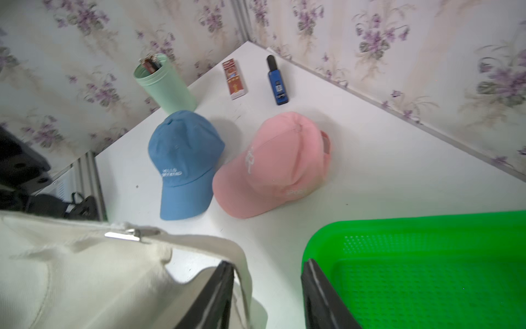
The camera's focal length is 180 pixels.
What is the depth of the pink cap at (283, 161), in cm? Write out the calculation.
Real span ≈ 25.1 cm
Endpoints: (231, 216), (317, 127)
Span in pixels = √((317 - 231)² + (216 - 127)²) = 124 px
Depth = focal length · real span / span in pixels = 180 · 25.1 / 124 = 36.4 cm
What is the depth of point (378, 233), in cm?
25.9
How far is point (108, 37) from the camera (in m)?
0.55
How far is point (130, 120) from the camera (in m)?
0.71
